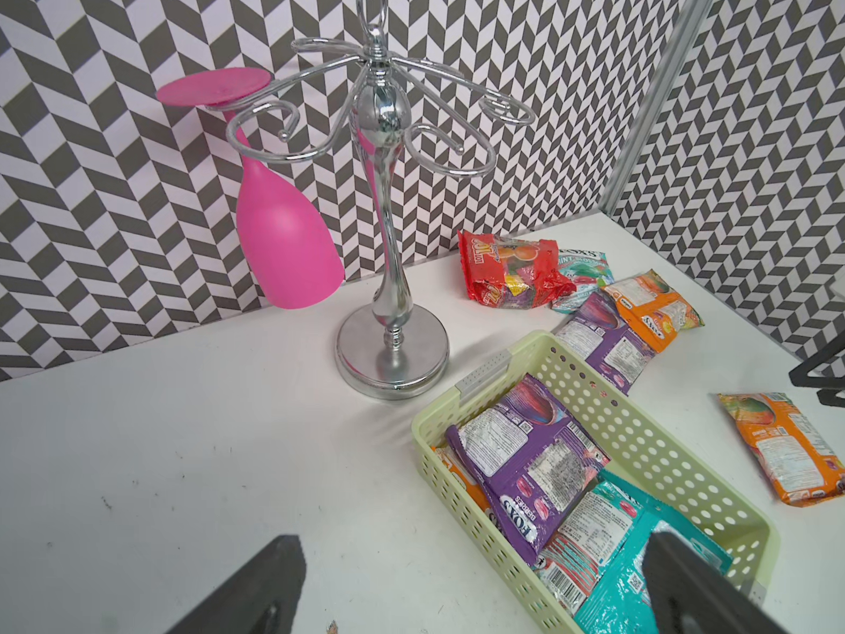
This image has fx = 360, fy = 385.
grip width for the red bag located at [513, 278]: 0.107 m.
